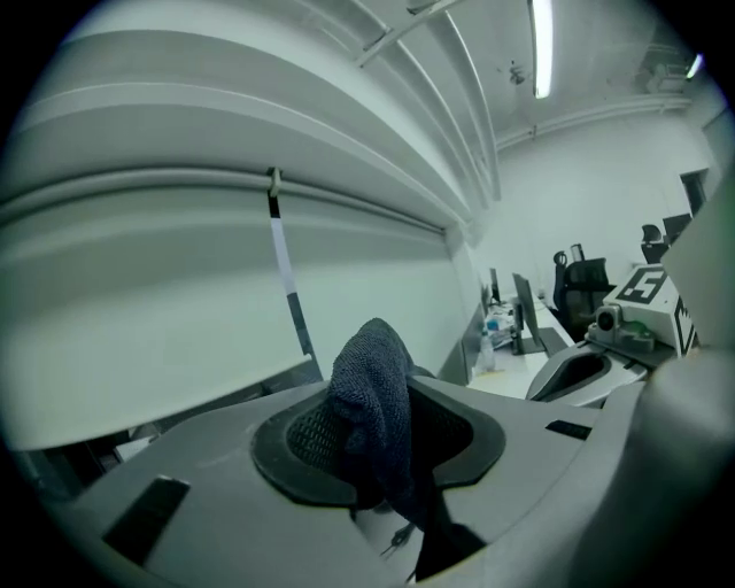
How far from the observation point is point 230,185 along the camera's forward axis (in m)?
0.382

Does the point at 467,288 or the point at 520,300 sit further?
the point at 467,288

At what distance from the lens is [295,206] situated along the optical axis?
55.3 cm

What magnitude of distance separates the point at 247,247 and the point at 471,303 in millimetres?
1925

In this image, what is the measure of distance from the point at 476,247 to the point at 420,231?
1.464 meters

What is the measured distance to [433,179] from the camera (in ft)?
3.645

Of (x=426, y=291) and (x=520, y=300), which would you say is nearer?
(x=520, y=300)

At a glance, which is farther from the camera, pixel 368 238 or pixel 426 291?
pixel 426 291

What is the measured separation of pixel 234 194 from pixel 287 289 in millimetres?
338

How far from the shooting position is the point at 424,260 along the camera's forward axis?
1246 mm

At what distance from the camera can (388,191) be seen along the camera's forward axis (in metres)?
0.816

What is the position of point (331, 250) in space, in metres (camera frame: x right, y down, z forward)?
(-0.153, -0.158, 0.634)

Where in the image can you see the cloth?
[374,396]

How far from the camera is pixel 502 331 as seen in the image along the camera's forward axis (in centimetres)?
105.1

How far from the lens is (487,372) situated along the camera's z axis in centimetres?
75.9

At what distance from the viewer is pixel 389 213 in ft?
3.186

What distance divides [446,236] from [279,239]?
1754mm

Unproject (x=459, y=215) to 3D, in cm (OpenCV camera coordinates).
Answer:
(109.1, -96.5, 192.1)
